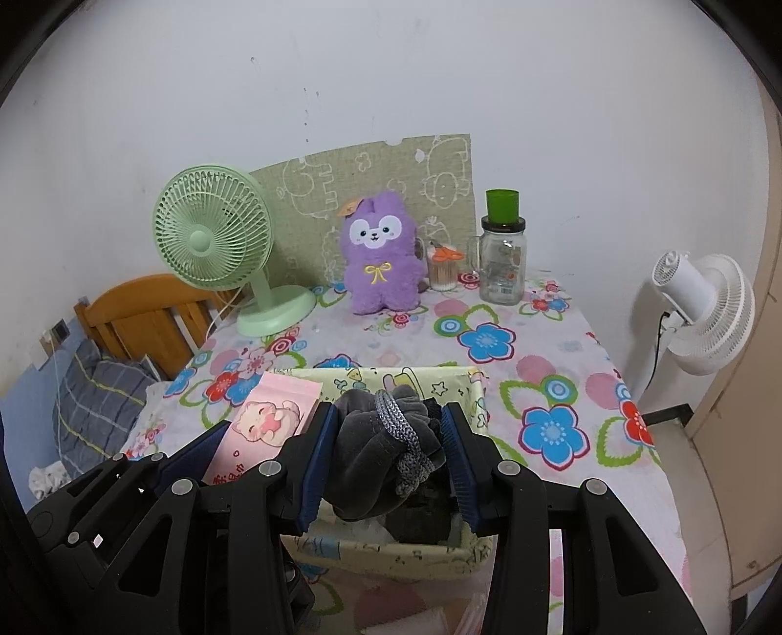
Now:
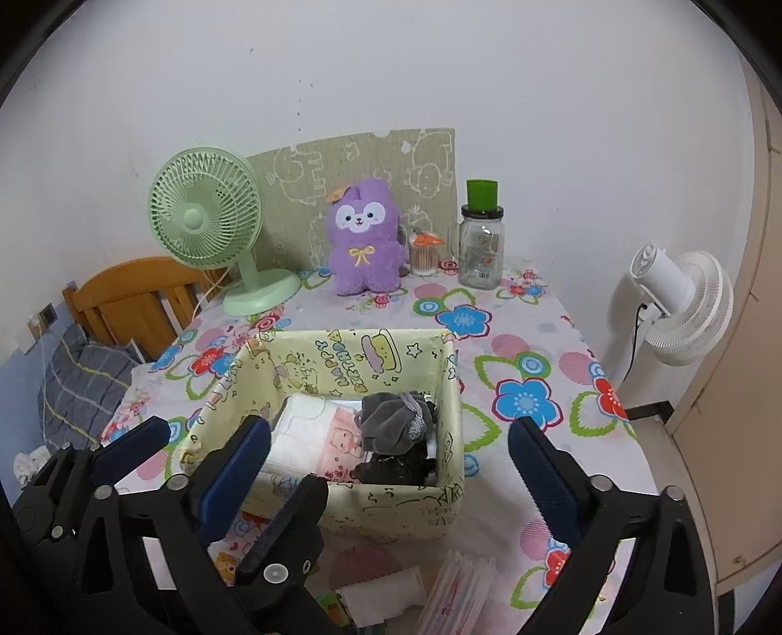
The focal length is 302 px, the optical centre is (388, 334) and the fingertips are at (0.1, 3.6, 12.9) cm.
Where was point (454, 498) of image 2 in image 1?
[482, 558]
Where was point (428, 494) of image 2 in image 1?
[457, 556]
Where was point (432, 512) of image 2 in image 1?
[459, 567]
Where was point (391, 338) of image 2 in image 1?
[415, 376]
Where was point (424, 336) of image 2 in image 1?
[450, 374]
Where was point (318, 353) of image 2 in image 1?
[337, 392]
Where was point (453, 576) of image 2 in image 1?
[476, 623]
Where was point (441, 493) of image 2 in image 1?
[470, 555]
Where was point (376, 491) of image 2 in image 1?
[404, 553]
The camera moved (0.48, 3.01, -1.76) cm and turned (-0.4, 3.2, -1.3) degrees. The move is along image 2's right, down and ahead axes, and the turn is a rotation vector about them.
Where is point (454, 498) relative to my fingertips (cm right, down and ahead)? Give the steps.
Same point in image 1: (482, 558)
Lens distortion: too large to triangulate
Estimated depth ≈ 14.2 cm
Right of the camera ≈ 3.5 cm
Down from the camera ≈ 8.8 cm
From the fingertips = (right, down, depth) - fingertips = (3.5, 8.8, 14.2) - (0.1, 3.6, 12.9) = (3.4, 5.2, 1.3) cm
Between the fingers? no
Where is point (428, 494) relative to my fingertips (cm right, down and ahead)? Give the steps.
Same point in image 1: (457, 556)
Lens distortion: too large to triangulate
Estimated depth ≈ 14.2 cm
Right of the camera ≈ 2.1 cm
Down from the camera ≈ 8.4 cm
From the fingertips = (right, down, depth) - fingertips = (2.1, 8.4, 14.2) - (0.1, 3.6, 12.9) = (2.0, 4.8, 1.3) cm
Between the fingers? no
